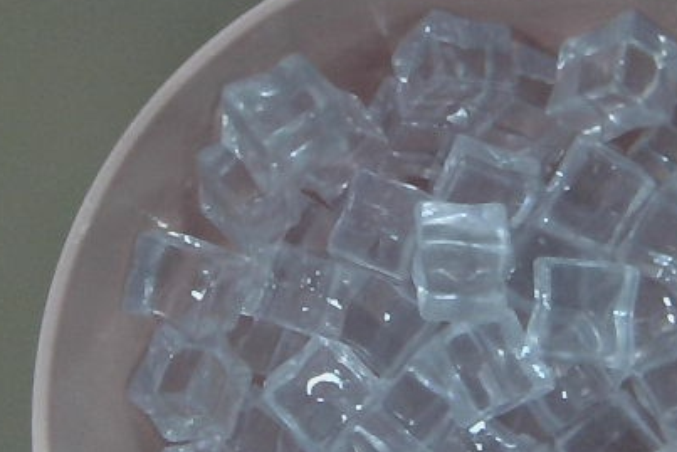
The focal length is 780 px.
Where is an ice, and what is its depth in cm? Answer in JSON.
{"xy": [462, 264], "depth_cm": 19.2}
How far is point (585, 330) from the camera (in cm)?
19.2
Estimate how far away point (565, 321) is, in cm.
19.2
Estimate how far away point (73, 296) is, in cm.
16.4
